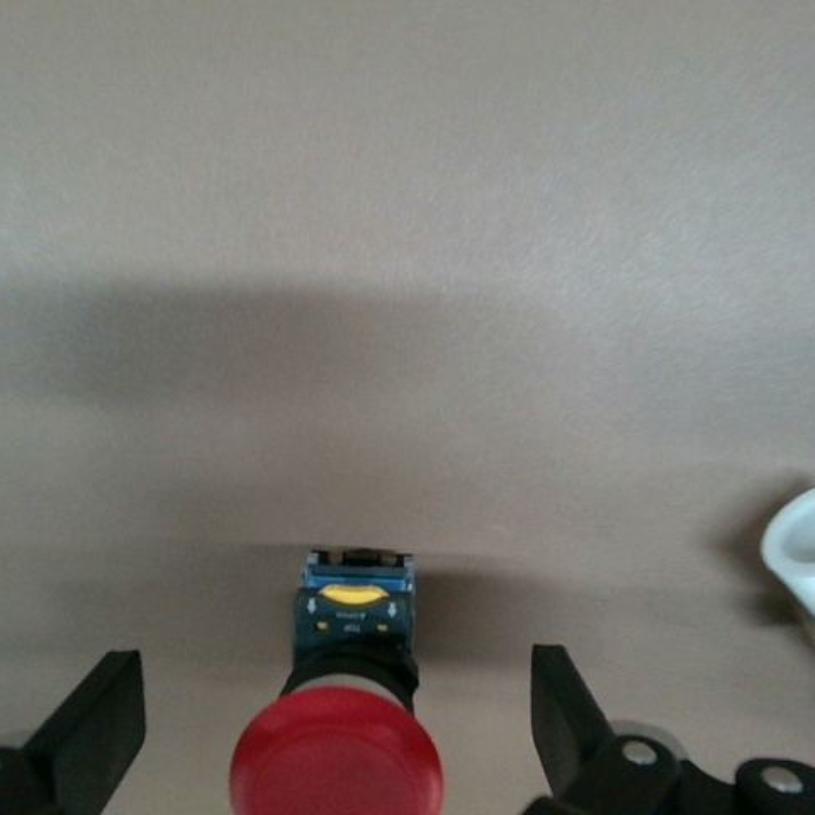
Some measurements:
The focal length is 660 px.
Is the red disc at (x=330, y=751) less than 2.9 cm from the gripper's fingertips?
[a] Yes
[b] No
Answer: b
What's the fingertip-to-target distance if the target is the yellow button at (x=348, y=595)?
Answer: 2.0 cm
